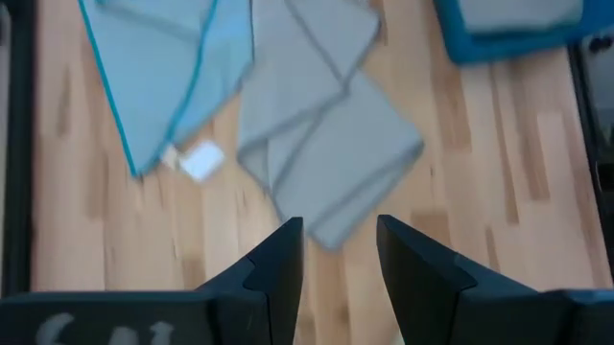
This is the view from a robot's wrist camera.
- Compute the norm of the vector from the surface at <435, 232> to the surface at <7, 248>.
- 53.4cm
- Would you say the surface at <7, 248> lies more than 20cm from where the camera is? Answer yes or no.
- yes
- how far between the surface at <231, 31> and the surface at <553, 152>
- 45.1cm
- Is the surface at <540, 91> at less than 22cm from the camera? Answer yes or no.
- no
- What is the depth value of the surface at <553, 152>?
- 39.1cm
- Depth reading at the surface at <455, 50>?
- 38.5cm
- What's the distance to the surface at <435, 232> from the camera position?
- 38.5cm
